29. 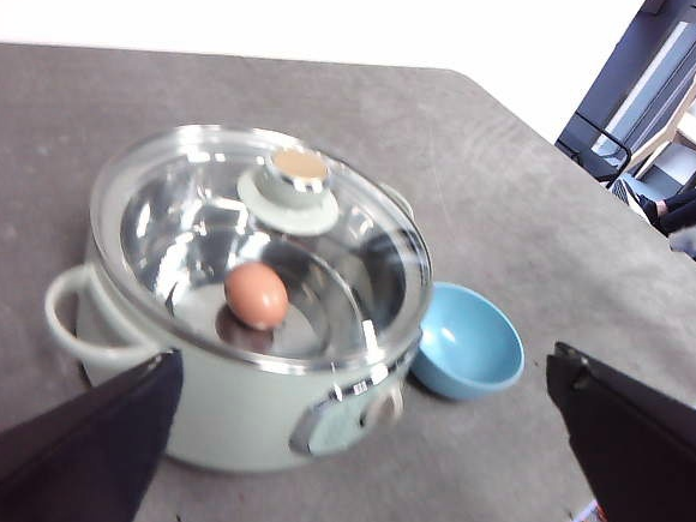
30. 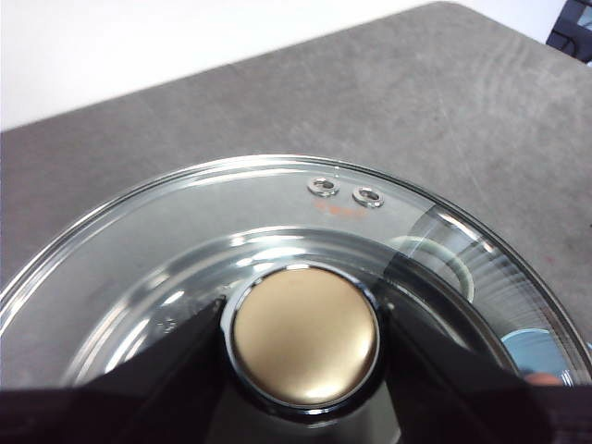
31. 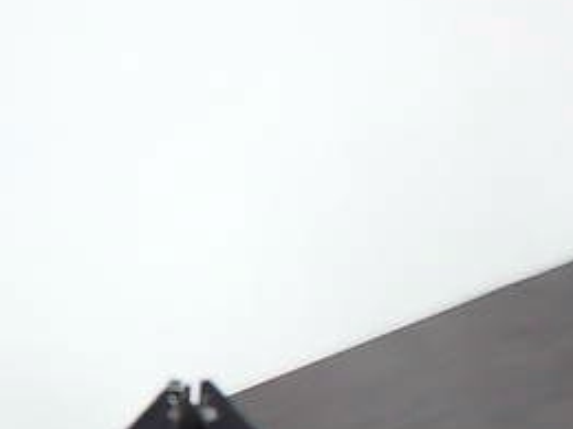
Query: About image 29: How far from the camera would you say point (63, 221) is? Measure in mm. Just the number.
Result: 510
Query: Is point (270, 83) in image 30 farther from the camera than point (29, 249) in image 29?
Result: yes
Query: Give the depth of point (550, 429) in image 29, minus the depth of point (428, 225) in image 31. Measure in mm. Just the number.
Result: -416
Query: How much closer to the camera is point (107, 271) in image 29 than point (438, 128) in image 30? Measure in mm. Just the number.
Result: 270
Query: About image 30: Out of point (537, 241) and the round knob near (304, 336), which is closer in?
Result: round knob near (304, 336)
